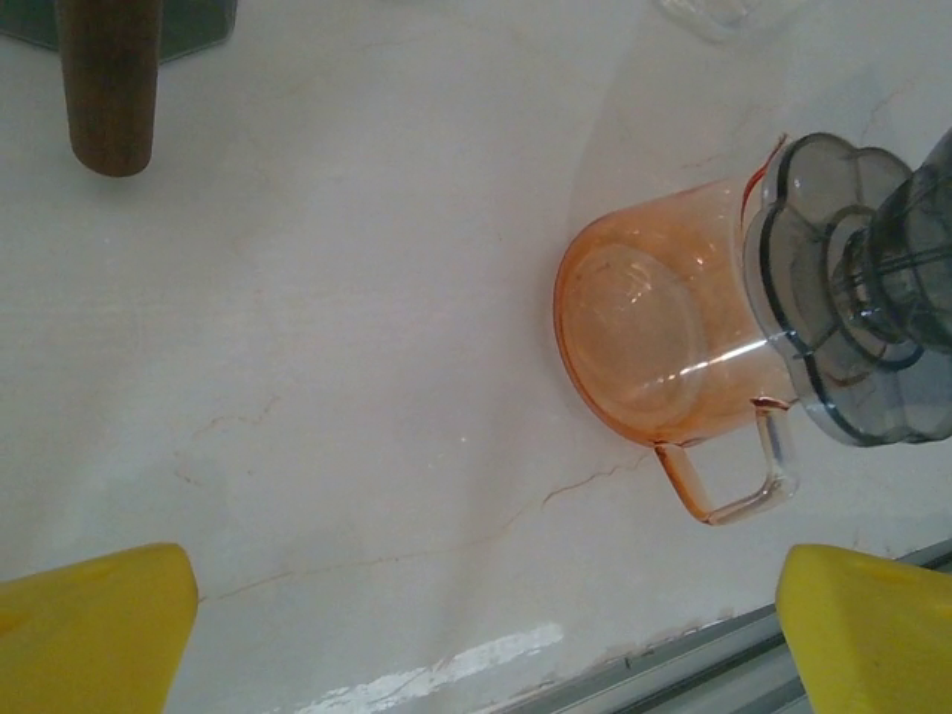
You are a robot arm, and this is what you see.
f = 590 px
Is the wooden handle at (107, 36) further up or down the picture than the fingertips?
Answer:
up
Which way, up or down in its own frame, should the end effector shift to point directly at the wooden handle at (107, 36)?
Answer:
up
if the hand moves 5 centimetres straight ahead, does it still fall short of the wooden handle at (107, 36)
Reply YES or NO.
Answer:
YES
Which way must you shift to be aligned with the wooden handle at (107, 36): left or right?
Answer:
left
